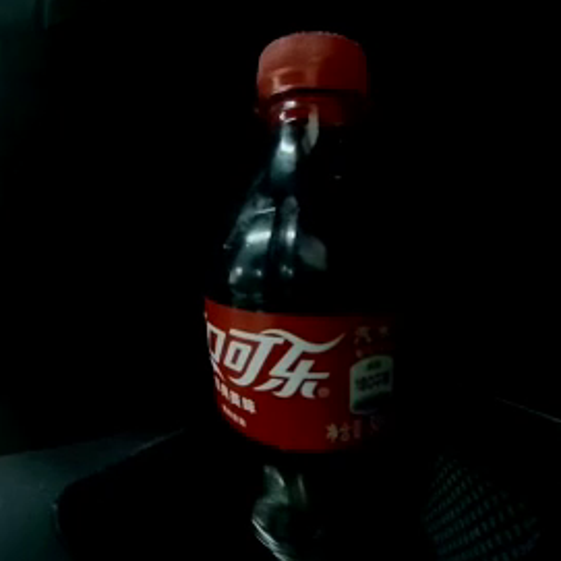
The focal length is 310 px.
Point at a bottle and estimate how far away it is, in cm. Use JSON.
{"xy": [299, 305], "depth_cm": 6.9}
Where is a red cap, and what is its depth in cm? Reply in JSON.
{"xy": [303, 58], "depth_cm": 6.8}
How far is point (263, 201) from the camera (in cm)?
7.6
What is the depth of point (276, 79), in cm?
7.3
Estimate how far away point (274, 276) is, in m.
0.07
